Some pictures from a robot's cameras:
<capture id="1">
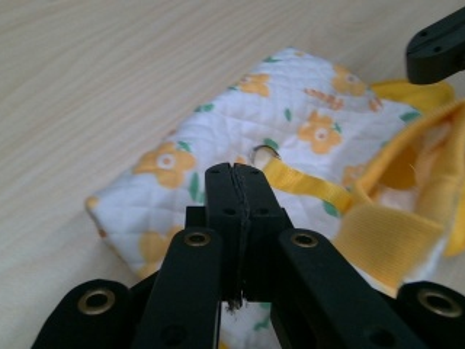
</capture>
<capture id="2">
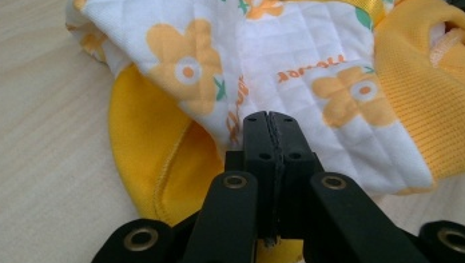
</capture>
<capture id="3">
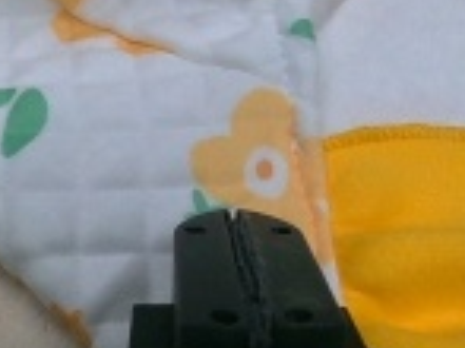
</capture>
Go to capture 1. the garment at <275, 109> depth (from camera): 8 in
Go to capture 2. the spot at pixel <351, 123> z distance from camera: 4 in
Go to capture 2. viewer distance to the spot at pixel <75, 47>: 6 in
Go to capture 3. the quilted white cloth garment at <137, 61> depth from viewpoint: 5 in
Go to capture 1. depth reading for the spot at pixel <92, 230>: 6 in
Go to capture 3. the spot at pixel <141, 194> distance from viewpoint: 4 in
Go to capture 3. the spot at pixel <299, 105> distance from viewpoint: 5 in
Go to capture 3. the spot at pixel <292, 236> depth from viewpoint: 4 in
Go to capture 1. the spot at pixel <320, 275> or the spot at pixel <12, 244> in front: The spot at pixel <320, 275>
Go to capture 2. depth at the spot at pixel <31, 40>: 5 in
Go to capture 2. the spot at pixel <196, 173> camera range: 4 in
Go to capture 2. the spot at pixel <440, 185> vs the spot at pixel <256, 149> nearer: The spot at pixel <256, 149>
